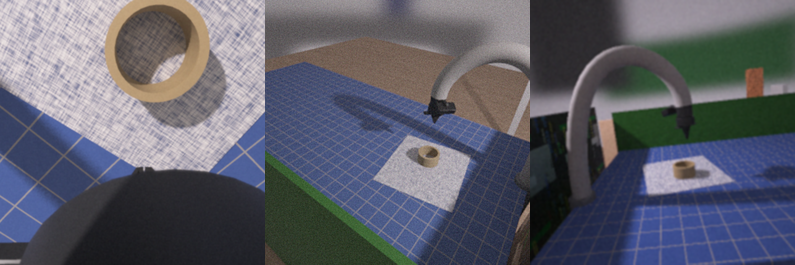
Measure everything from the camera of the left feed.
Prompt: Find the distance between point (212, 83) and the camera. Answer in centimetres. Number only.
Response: 26.0

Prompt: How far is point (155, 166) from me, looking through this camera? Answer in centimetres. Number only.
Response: 30.1

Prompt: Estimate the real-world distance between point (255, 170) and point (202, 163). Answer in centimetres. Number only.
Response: 7.3

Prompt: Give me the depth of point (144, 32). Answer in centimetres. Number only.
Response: 23.6

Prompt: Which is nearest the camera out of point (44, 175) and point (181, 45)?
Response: point (181, 45)

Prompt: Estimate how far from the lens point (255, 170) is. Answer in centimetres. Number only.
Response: 31.0

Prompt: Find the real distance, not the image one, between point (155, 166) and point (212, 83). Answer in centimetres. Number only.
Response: 12.5

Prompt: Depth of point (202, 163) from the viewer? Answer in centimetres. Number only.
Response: 30.1

